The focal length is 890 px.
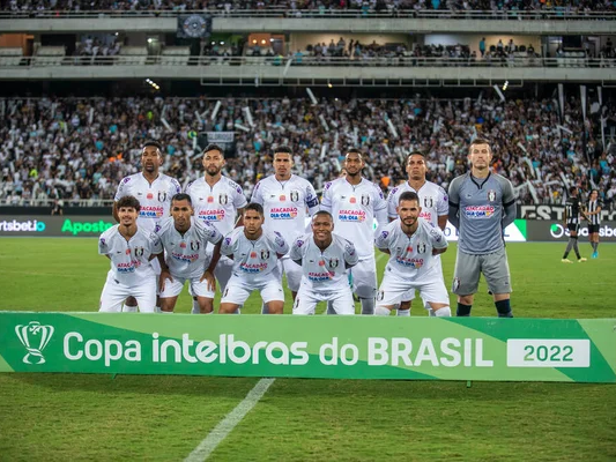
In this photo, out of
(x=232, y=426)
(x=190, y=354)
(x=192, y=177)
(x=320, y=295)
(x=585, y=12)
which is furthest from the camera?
(x=585, y=12)

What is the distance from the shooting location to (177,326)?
754cm

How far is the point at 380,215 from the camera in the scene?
10392mm

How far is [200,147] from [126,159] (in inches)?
133

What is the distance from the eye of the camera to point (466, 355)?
7331 millimetres

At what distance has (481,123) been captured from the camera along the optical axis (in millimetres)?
42766

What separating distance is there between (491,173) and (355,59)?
36.8 meters

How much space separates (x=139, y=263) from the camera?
9.17 metres

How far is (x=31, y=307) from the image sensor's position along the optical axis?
13.3 meters

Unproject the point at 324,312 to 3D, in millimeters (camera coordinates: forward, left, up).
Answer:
(12227, -223, -1123)

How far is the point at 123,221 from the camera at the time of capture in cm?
910

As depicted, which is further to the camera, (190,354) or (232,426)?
(190,354)

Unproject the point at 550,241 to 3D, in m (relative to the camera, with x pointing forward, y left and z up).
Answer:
(32.74, -8.95, -0.40)

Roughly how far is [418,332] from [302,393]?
1117 millimetres

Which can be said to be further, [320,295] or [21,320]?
[320,295]

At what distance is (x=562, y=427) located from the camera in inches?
249

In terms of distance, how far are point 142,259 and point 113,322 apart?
169 cm

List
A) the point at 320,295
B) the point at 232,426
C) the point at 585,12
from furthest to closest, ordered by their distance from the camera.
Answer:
the point at 585,12 > the point at 320,295 > the point at 232,426

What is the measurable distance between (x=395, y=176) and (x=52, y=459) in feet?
106

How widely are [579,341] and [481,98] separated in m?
39.5

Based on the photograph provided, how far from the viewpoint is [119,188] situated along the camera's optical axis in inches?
407

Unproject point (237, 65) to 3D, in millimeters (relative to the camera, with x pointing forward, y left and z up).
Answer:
(46399, 3687, 8674)

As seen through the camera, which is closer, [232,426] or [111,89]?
[232,426]
